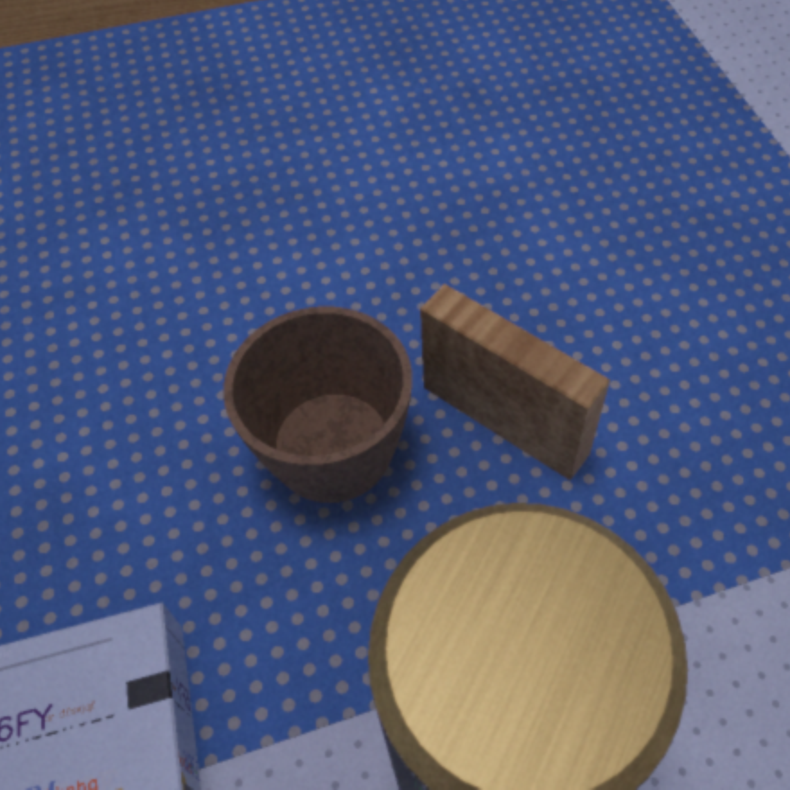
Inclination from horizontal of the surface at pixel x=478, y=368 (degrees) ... 90
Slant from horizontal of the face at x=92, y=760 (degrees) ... 0
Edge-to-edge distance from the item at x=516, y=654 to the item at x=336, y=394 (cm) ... 6.2
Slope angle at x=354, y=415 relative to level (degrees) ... 0
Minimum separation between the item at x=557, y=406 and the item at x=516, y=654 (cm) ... 6.8
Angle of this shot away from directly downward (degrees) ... 32
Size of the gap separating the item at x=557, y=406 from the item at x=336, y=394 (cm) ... 1.2
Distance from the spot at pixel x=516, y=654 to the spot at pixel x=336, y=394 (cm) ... 18.6
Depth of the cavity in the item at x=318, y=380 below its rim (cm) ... 4.3
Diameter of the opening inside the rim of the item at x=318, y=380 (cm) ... 5.8
